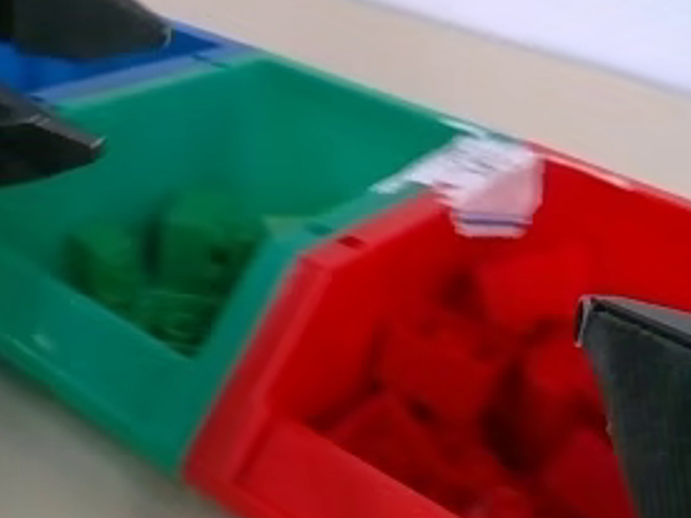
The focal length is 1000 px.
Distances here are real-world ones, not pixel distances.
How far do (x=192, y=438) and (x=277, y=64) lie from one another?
181mm

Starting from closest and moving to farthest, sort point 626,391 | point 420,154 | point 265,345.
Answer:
point 626,391 < point 265,345 < point 420,154

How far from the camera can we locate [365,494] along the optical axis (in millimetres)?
236

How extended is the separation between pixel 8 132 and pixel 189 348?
99 millimetres

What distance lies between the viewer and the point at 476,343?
294mm

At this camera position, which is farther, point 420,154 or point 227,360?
point 420,154

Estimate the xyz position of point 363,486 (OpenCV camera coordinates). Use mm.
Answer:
(4, 54, 237)

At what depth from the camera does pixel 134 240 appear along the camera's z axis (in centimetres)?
35.3

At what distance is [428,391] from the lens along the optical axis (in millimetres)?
286

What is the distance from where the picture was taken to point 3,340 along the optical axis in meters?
0.279

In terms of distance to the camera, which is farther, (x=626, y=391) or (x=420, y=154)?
(x=420, y=154)

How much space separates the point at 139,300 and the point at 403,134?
114 millimetres

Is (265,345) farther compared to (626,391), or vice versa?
(265,345)

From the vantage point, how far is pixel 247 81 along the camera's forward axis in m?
0.386

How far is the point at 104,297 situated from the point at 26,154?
8.7 cm

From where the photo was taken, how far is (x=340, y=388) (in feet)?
0.907

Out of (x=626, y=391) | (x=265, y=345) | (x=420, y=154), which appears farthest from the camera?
(x=420, y=154)

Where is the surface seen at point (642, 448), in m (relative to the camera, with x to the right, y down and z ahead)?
(0.027, 0.017, 0.095)

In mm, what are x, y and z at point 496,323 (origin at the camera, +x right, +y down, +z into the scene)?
(44, 19, 305)

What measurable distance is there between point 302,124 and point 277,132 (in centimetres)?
1.2

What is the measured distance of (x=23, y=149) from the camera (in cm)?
24.5

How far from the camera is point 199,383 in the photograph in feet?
0.837

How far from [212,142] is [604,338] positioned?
0.960 ft
